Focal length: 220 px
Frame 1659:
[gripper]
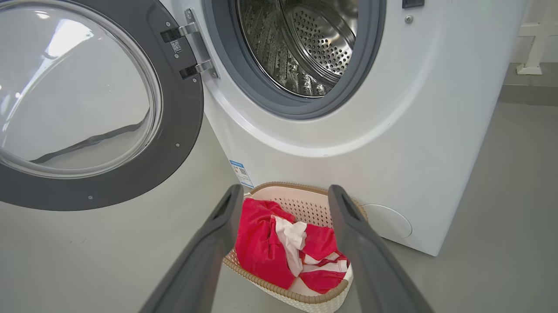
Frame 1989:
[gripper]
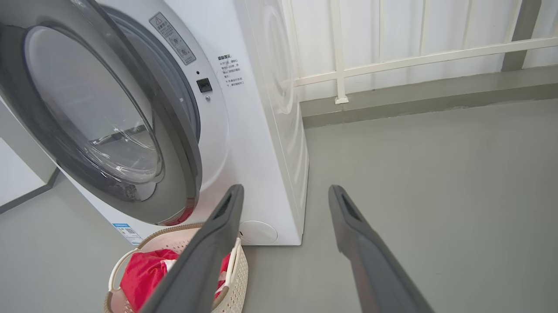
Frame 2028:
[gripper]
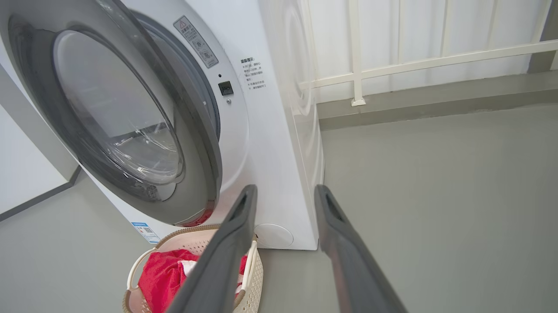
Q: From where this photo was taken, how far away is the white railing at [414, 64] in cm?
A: 102.9
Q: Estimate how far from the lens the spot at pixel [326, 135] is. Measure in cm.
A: 112.4
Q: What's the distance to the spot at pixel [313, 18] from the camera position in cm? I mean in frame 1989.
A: 100.2
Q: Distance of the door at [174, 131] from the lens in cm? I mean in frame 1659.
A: 46.3
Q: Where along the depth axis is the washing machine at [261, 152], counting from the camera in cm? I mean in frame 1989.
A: 40.1
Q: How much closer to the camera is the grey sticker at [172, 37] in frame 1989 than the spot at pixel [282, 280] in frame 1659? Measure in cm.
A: 11.1
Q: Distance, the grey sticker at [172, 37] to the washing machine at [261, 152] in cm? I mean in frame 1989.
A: 22.8
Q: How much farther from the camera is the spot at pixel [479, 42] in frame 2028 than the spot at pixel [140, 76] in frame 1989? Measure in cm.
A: 70.4
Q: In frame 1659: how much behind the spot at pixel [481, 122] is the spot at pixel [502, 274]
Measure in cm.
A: 14.1
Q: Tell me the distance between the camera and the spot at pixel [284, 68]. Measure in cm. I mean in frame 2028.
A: 35.7
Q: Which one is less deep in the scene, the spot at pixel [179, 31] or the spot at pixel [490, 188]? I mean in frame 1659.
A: spot at pixel [179, 31]
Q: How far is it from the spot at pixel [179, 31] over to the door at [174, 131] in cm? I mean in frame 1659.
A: 19.4
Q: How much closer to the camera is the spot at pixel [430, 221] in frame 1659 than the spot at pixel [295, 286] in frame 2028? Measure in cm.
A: 14.9
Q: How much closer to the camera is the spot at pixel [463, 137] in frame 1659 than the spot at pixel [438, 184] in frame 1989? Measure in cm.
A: 38.9
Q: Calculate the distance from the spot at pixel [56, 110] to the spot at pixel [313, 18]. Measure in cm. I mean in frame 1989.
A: 104.9
